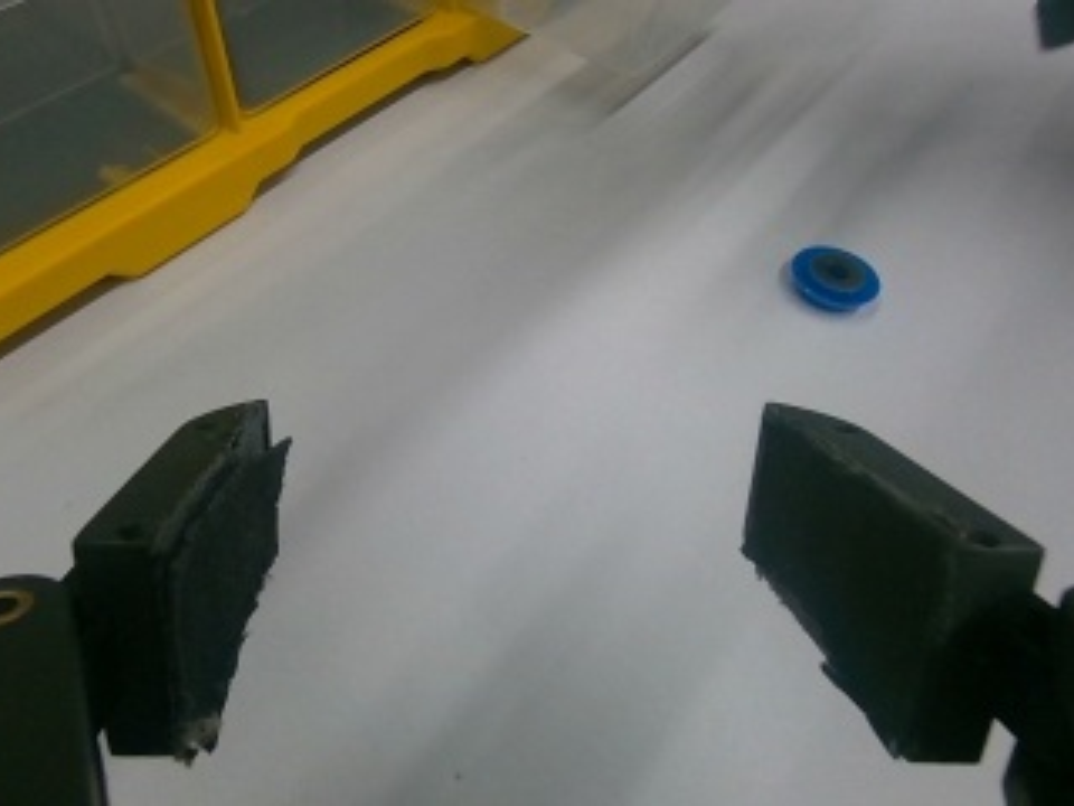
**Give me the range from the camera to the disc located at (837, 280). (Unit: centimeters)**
25.0 centimeters

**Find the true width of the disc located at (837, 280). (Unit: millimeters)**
30 millimeters

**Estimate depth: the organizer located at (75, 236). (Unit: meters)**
0.235 meters

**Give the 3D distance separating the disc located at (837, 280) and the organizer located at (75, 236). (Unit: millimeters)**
255 millimeters

